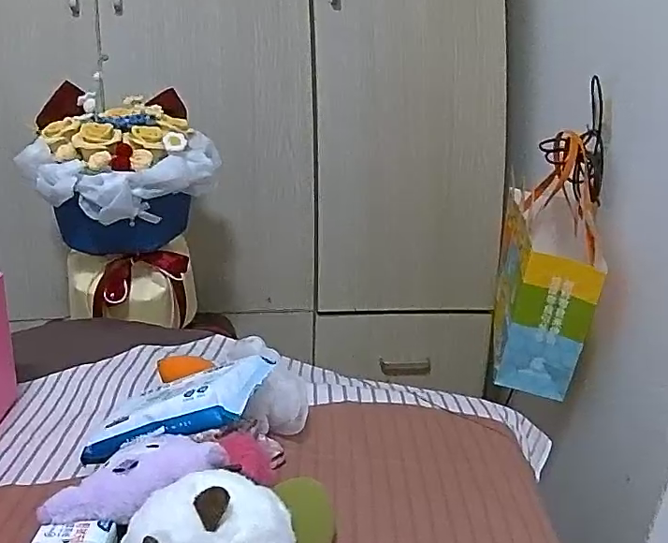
[INFO] extra depth of the spot at (258, 200) over the spot at (588, 347): 0.271 meters
[INFO] extra depth of the spot at (478, 235) over the spot at (275, 381): 0.789 meters
[INFO] extra depth of the spot at (408, 3) over the spot at (266, 376): 0.676 meters
[INFO] straight-line distance the spot at (275, 381) to the spot at (588, 347): 0.589 meters
